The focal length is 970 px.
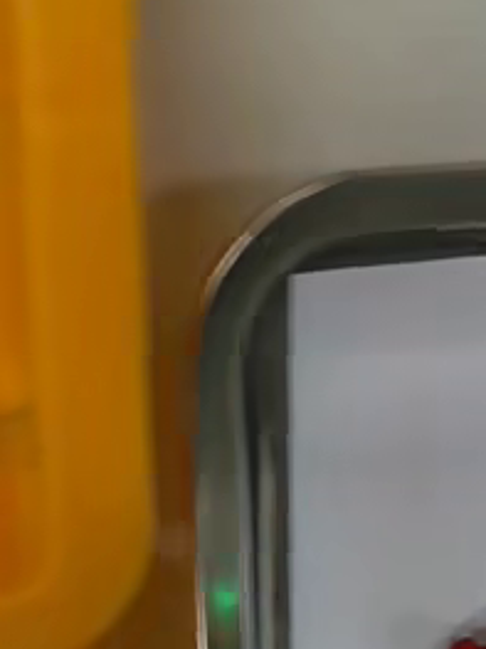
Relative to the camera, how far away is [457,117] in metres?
0.218

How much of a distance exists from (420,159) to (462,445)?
7.2cm

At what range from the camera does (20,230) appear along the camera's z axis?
20.5cm

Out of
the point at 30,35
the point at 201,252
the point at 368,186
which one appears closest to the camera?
the point at 30,35

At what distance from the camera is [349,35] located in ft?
0.685

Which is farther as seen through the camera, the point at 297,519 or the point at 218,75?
the point at 297,519

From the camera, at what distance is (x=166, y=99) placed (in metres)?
0.205

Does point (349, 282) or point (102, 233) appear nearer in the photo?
point (102, 233)

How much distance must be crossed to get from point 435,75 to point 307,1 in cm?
3.3

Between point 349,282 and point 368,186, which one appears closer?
point 368,186

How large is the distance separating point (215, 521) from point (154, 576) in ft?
0.141

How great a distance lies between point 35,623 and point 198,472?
51mm

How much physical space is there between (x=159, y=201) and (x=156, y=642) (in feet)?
0.370

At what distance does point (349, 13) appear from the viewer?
207 mm

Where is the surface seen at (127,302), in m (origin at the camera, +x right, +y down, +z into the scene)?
(-0.018, -0.003, 0.146)

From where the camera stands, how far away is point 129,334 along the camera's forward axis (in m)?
0.147

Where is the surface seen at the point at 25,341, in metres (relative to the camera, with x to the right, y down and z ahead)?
(-0.048, 0.004, 0.212)

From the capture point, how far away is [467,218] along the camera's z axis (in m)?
0.194

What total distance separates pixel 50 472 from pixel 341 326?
0.094 metres

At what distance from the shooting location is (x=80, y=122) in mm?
137

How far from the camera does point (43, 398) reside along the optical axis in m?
0.148

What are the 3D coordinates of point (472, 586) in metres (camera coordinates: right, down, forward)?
(0.060, 0.068, 0.254)

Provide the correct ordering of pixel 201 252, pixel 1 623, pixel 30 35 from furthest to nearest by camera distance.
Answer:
1. pixel 201 252
2. pixel 1 623
3. pixel 30 35
